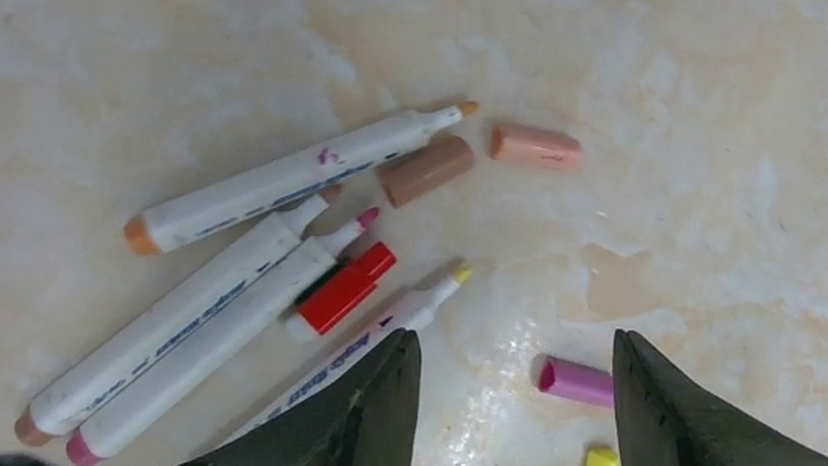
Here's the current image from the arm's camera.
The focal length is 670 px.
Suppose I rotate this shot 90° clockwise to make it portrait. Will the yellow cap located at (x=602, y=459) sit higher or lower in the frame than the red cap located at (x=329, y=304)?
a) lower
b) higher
a)
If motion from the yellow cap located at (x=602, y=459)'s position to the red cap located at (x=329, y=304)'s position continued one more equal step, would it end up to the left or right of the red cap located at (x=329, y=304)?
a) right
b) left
b)
